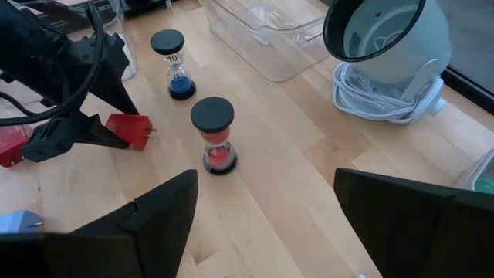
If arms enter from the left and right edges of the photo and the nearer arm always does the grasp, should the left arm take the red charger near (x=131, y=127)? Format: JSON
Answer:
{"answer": "yes"}
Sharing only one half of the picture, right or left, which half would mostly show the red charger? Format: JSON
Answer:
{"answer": "left"}
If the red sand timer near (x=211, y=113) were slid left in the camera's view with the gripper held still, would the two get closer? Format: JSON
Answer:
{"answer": "no"}
